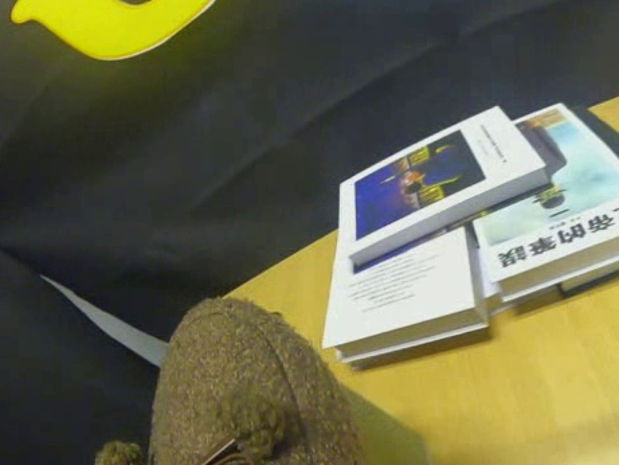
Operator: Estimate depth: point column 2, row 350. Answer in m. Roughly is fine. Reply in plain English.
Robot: Measured from the camera, point column 2, row 350 is 0.69 m away.
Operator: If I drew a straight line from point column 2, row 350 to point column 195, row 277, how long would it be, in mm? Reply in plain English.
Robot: Straight-line distance, point column 2, row 350 to point column 195, row 277: 440 mm.
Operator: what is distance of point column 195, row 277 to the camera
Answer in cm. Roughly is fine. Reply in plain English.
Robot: Measured from the camera, point column 195, row 277 is 87 cm away.
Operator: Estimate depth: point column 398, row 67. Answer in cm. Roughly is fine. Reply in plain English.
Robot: The z-distance from the camera to point column 398, row 67 is 59 cm.
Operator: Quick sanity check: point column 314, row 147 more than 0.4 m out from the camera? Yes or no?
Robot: yes
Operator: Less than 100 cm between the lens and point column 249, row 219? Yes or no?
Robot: yes
